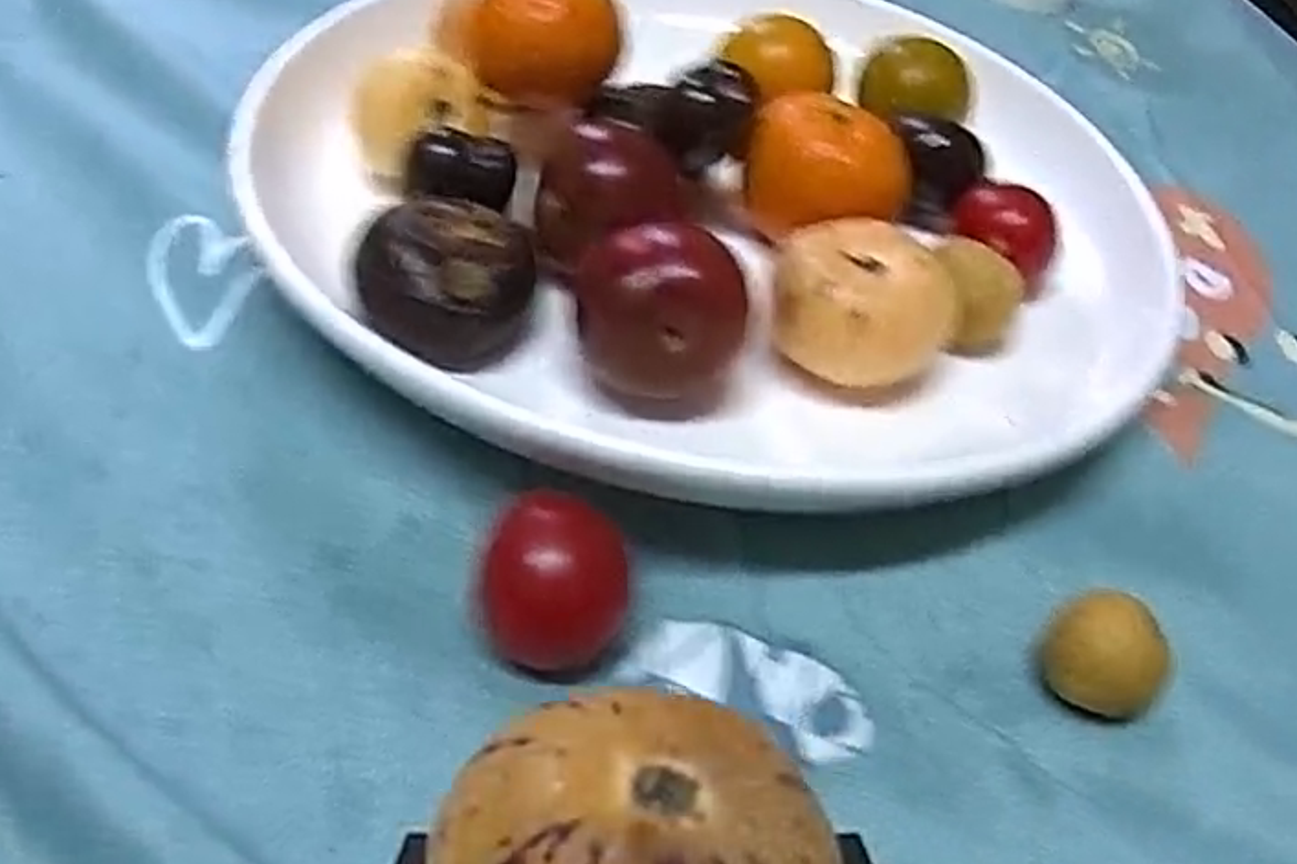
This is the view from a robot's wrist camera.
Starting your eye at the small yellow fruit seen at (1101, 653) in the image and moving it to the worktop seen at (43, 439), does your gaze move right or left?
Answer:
left
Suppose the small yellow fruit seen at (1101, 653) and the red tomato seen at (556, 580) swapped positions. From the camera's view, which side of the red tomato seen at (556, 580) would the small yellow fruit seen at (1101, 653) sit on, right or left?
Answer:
left
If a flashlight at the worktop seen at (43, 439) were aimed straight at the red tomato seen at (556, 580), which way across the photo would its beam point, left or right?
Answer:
right
